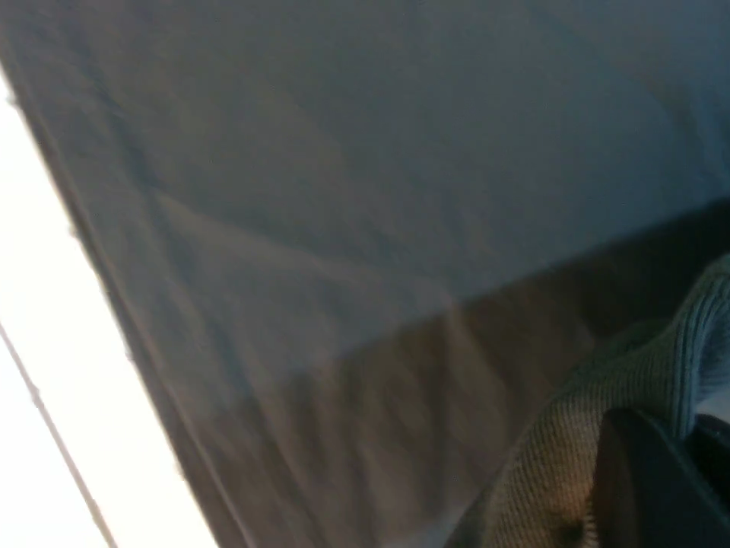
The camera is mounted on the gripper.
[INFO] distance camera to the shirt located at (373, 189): 0.242 meters
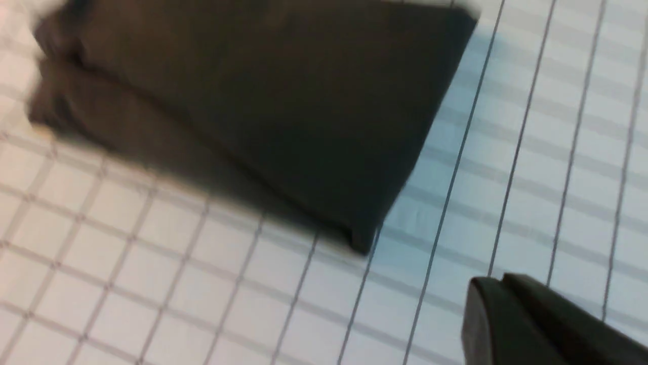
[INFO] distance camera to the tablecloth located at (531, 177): 0.429 meters
